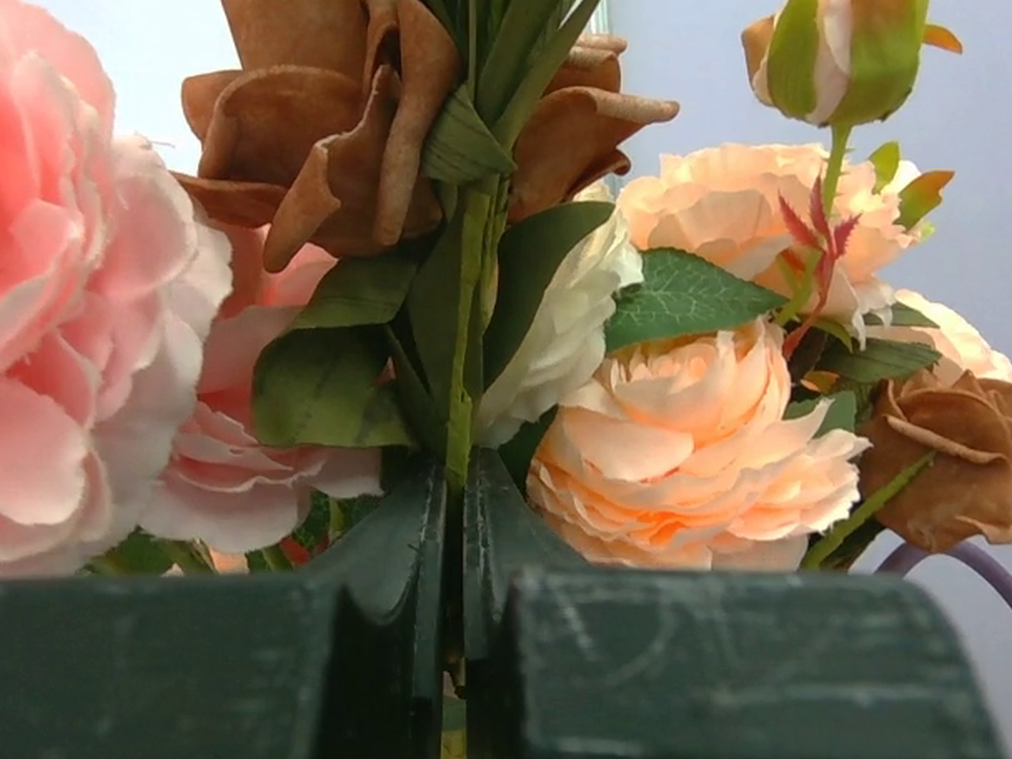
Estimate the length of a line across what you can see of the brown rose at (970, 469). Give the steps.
True size ≈ 3.4 cm
Edge pixels: (960, 377), (977, 533)
Apparent size = sqrt((977 - 960)^2 + (533 - 377)^2) = 157 px
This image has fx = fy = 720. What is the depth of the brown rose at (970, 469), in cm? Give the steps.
Depth = focal length * true size / apparent size = 720 * 3.4 / 157 = 15.6 cm
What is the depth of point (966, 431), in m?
0.157
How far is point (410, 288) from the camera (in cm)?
12.2
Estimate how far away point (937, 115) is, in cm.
47.8
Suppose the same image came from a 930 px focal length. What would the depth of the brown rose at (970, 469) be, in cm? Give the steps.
Depth = focal length * true size / apparent size = 930 * 3.4 / 157 = 20.1 cm
